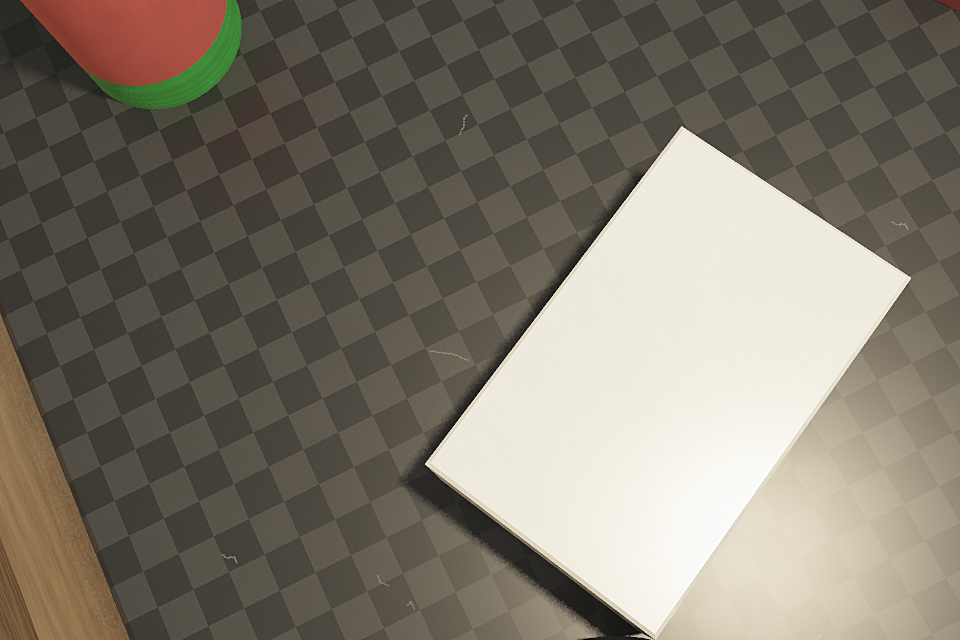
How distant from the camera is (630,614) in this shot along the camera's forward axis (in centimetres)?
23.7

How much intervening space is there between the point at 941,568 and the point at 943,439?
30 millimetres

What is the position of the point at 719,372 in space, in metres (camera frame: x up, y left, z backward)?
(-0.011, -0.050, -0.247)

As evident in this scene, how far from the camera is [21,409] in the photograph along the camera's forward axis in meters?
1.045

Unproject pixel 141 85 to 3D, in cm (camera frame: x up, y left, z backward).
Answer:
(5.9, 8.6, -29.7)

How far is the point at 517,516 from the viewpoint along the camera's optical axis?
0.243 meters

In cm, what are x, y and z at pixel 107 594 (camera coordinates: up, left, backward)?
(-23.4, 31.8, -100.3)

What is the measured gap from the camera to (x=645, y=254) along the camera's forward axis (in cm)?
25.4

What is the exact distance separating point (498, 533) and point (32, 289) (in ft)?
0.443

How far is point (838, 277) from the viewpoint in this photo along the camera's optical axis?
250 millimetres

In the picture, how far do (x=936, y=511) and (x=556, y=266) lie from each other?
4.22 inches

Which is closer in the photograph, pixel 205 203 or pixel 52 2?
pixel 52 2

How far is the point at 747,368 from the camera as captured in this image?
24.7 cm

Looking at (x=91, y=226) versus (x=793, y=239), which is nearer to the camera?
(x=793, y=239)

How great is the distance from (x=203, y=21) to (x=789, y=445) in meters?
0.171

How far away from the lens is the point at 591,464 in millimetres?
244

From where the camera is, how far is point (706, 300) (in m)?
0.250

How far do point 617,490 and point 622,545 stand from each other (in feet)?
0.037

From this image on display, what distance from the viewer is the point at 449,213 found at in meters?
0.300
